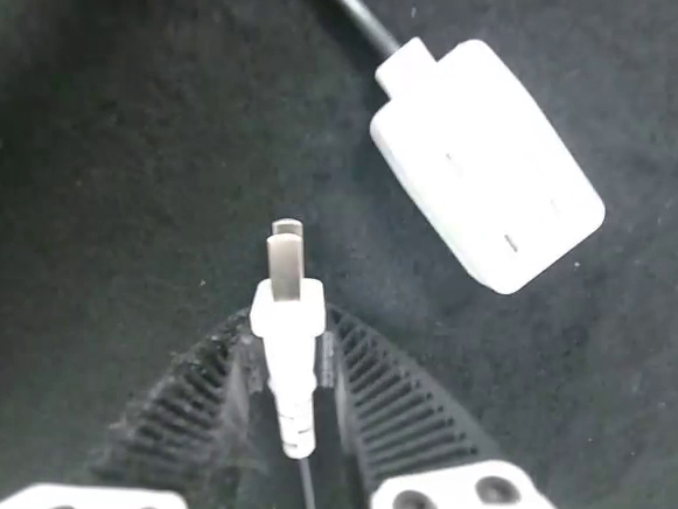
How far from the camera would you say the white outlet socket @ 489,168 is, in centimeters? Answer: approx. 11.7 centimeters
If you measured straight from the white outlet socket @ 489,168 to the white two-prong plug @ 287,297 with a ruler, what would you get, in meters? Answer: approx. 0.053 meters
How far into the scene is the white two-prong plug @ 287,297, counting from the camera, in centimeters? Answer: approx. 11.7 centimeters
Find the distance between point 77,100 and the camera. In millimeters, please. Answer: approx. 118 millimeters
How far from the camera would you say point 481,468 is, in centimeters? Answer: approx. 8.0 centimeters
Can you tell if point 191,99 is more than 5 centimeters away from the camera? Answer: yep
